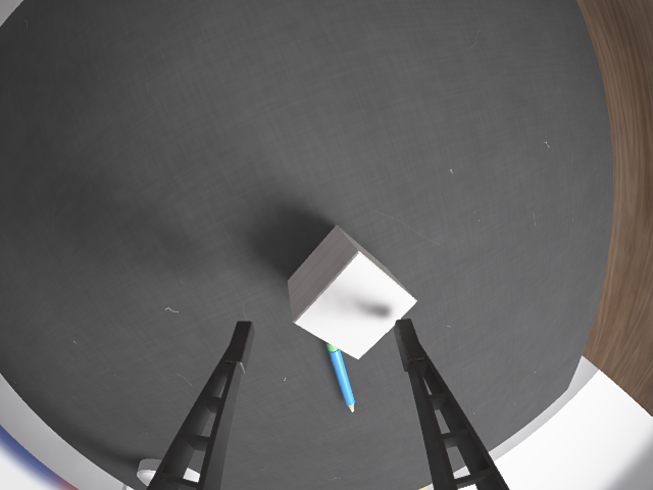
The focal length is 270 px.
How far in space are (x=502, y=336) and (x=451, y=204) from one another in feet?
0.54

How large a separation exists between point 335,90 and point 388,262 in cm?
10.8

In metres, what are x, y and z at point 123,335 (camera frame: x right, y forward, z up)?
(-0.147, 0.152, -0.065)

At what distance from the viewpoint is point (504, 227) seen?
0.18m

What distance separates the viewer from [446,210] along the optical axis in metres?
0.17

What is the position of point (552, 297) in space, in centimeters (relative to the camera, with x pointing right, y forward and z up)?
(25.4, 22.9, -5.9)

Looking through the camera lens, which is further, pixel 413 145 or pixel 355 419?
pixel 355 419

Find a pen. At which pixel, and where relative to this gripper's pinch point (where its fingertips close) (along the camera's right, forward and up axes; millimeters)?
(341, 375), offset (12, 62, -57)

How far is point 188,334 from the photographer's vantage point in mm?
161

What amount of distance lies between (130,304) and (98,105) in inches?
5.03

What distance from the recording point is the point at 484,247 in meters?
0.18

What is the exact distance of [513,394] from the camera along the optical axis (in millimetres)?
287

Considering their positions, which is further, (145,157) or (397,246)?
(397,246)

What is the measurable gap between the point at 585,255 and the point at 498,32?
27.0 centimetres

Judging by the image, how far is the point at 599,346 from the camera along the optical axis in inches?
14.36

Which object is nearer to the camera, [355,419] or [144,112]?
[144,112]

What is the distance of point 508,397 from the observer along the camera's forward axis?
11.25 inches

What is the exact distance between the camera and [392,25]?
0.12m

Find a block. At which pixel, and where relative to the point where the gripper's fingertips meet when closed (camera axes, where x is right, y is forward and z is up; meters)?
(346, 295), offset (0.010, -0.003, 0.016)
